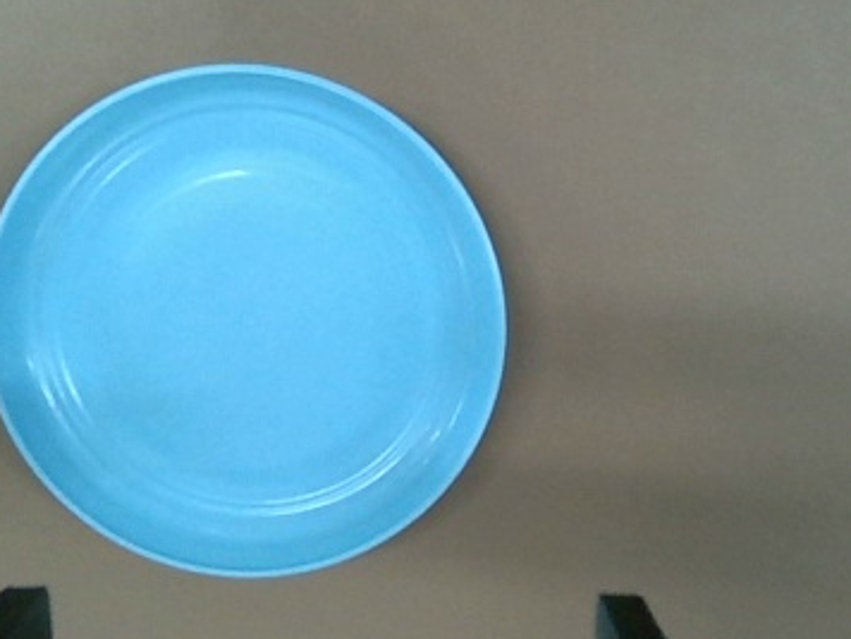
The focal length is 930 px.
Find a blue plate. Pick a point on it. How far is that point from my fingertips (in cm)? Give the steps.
Where the fingertips would meet: pixel (332, 616), depth ≈ 16.4 cm
Blue plate: pixel (242, 317), depth ≈ 36.6 cm
Forward = object depth − fingertip depth = 36.6 − 16.4 = 20.2 cm
Right of the fingertips ≈ -4.9 cm
Down from the fingertips ≈ -4.5 cm
Straight-line distance = √(forward² + right² + down²) = √(20.2² + (-4.9)² + (-4.5)²) = 21.3 cm
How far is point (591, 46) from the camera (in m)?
0.356
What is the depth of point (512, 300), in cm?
37.2
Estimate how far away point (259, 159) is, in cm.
35.4
